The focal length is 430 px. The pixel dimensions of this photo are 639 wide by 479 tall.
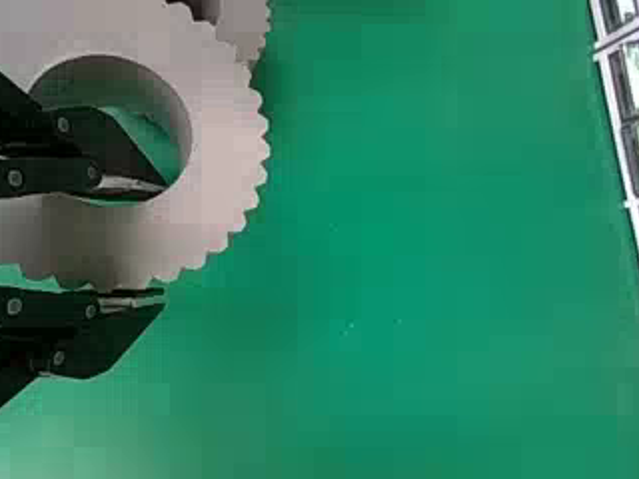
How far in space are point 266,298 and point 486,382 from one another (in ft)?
0.627

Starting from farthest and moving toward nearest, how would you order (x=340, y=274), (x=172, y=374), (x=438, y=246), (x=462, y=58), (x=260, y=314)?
(x=462, y=58), (x=438, y=246), (x=340, y=274), (x=260, y=314), (x=172, y=374)

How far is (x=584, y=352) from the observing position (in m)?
0.382

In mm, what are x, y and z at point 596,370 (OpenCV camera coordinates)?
(257, 122, 385)

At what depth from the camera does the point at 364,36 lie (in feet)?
1.110

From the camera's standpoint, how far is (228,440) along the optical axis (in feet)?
0.848

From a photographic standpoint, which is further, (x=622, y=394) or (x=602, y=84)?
(x=602, y=84)

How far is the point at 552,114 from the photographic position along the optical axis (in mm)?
410

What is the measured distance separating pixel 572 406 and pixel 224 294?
320 millimetres

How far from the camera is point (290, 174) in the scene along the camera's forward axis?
11.76 inches

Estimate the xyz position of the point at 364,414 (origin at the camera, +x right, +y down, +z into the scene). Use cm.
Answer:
(3.1, 12.0, 29.2)

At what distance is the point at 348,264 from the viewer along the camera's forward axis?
11.99 inches

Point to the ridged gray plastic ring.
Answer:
(218, 150)

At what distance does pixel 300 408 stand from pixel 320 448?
30 mm

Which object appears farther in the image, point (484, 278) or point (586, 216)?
point (586, 216)

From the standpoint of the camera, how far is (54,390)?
0.759 feet

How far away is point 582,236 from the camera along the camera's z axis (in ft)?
1.324

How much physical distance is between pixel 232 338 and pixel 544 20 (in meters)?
0.427
